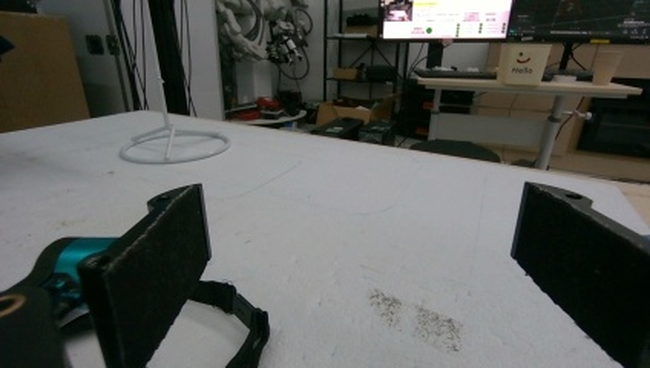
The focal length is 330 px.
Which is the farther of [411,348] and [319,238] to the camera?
[319,238]

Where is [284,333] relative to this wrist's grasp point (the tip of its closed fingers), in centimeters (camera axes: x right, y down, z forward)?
(-2.9, 6.8, 5.3)

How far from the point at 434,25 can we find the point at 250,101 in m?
2.087

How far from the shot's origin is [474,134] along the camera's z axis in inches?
70.87

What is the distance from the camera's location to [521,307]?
18.3 centimetres

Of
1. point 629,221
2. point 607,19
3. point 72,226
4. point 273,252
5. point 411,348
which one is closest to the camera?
point 411,348

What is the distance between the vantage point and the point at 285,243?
0.240m

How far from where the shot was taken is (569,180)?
0.361m

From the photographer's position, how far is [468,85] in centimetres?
132.1

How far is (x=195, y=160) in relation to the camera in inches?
15.89

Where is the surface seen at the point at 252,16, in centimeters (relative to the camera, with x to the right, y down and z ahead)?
(-61.6, -141.7, 281.1)

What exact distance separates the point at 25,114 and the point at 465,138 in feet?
6.886

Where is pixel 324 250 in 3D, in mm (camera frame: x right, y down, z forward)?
(0, 47, 232)

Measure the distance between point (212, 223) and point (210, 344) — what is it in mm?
120

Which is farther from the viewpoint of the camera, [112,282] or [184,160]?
[184,160]

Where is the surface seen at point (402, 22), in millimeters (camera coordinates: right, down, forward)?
(377, -785, 1617)

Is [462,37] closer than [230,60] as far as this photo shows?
Yes

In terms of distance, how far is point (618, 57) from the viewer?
4.083 feet

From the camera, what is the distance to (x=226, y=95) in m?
3.007

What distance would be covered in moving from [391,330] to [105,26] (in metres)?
2.288

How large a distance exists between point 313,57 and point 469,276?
3.436m

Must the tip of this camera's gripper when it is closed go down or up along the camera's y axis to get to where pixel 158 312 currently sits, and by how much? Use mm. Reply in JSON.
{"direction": "down", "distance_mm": 21}

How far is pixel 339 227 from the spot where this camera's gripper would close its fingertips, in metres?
0.152

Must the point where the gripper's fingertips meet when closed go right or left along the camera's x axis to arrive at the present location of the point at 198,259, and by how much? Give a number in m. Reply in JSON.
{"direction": "left", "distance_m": 0.043}

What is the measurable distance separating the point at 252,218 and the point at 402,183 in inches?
6.33

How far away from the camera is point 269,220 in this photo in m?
0.271

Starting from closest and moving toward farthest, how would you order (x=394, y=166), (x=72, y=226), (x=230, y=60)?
(x=72, y=226), (x=394, y=166), (x=230, y=60)
